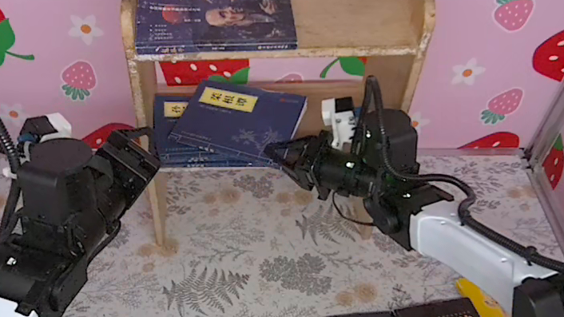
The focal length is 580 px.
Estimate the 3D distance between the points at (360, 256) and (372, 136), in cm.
40.0
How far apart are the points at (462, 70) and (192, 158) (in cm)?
58.5
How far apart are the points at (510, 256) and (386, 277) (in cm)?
47.2
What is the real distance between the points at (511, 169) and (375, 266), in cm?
40.7
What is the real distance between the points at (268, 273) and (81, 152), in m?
0.577
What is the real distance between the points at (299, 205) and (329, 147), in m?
0.339
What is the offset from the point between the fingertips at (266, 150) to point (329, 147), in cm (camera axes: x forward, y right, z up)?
-5.5, 8.6, -0.1
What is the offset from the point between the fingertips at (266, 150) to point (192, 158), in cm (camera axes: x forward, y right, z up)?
2.5, -11.4, -1.0
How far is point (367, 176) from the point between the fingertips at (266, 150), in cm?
16.9
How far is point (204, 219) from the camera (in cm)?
113.6
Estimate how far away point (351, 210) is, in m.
1.147
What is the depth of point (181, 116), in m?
0.941
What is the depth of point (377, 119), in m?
0.706
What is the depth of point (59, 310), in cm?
54.4
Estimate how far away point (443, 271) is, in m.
1.057
